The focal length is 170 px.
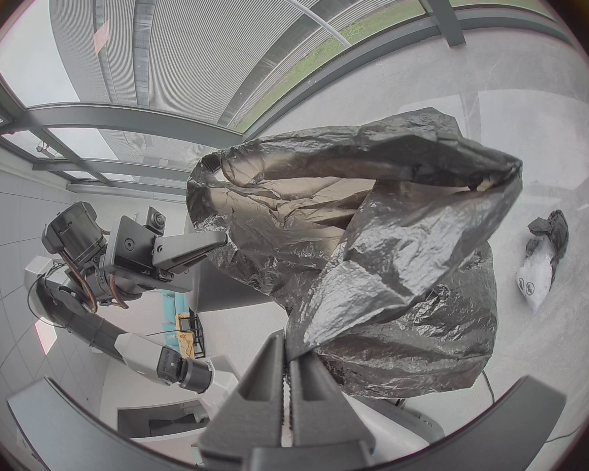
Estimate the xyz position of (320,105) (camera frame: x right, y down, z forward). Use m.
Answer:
(0.127, -0.604, 0.702)

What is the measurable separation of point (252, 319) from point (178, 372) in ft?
2.972

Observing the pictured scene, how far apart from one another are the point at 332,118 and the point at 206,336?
129.32 inches

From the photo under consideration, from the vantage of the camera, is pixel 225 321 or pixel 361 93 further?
pixel 225 321

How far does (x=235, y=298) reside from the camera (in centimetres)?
41.8

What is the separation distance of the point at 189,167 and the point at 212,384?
237.4 cm

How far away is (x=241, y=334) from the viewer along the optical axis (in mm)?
1295

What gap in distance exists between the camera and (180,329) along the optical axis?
2.347 m

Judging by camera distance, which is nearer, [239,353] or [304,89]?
[304,89]

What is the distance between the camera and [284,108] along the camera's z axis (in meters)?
0.862

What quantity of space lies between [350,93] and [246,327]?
5.079ft

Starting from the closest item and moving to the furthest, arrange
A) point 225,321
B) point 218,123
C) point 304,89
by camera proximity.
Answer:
point 304,89, point 218,123, point 225,321

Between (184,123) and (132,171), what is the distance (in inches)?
59.54

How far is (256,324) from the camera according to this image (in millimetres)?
1092

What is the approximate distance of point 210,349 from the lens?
7.263 ft

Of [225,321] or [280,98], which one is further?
[225,321]

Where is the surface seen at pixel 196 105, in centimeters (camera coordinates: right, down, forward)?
(-63.4, -87.7, 89.3)

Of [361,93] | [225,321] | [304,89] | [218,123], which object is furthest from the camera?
[225,321]

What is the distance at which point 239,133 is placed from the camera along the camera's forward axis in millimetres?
1286

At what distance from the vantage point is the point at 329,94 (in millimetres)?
658

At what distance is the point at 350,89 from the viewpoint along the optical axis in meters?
0.572

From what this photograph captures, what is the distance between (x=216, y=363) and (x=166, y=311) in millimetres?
3985

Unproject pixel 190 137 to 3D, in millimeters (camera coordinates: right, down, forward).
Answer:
(-767, -740, 1073)
